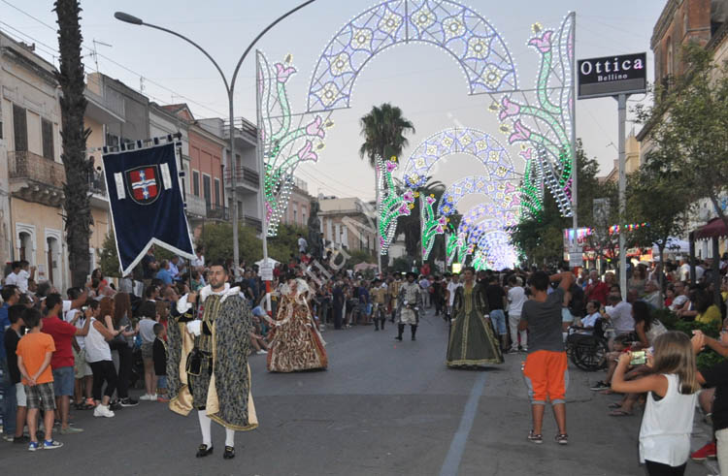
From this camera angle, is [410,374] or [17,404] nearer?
[17,404]

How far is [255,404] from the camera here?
10.7 m

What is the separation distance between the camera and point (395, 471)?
271 inches

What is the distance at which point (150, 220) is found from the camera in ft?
46.3

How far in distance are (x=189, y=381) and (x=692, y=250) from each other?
16.1 metres

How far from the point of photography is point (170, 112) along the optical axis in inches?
1532

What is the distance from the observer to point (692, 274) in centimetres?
2069

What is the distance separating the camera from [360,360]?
16.1 metres

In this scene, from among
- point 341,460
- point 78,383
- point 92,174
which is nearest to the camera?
point 341,460

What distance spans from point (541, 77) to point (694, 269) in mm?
6857

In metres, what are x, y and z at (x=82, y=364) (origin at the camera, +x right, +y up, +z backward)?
(-3.79, -1.71, -11.02)

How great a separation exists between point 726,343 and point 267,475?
3.84 metres

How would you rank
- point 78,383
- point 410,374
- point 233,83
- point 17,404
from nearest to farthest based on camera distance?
point 17,404
point 78,383
point 410,374
point 233,83

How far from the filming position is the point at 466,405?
10.2 metres

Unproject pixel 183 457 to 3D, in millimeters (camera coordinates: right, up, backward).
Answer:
(-1689, -2057, -7684)

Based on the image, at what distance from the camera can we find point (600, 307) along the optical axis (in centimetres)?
1543

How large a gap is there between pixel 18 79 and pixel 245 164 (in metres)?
25.9

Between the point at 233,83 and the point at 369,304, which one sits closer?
the point at 233,83

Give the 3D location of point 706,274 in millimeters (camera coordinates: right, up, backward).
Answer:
(8751, -943, -20953)

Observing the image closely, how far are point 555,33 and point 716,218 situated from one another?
25.9 feet

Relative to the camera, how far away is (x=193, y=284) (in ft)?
66.5

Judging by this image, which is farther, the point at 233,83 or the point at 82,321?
the point at 233,83

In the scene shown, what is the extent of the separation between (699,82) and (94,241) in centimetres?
2408
